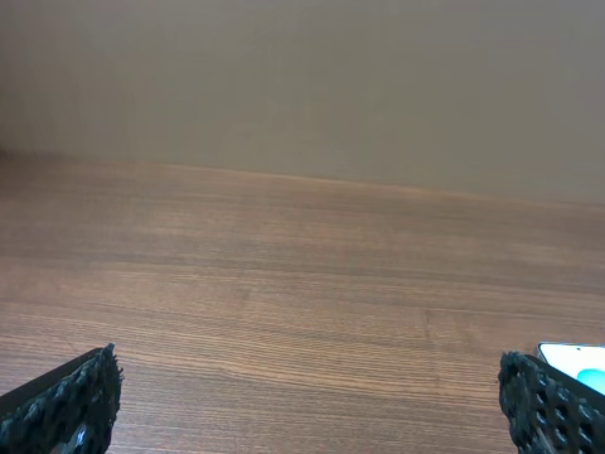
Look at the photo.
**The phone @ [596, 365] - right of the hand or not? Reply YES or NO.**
YES

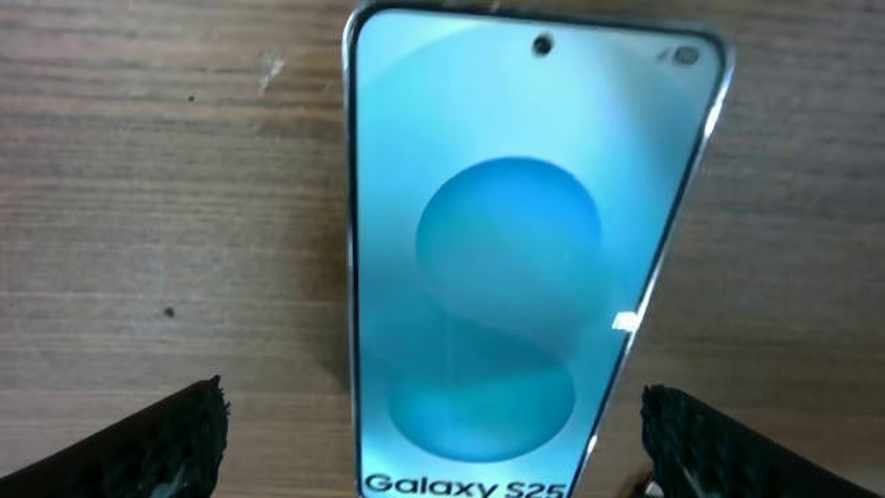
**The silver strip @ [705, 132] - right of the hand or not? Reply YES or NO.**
YES

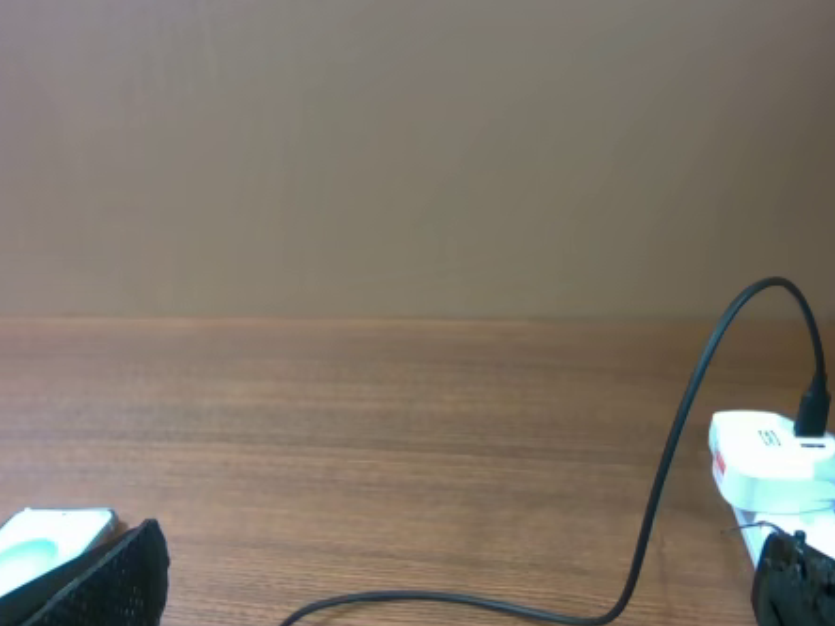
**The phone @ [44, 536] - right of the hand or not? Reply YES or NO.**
NO

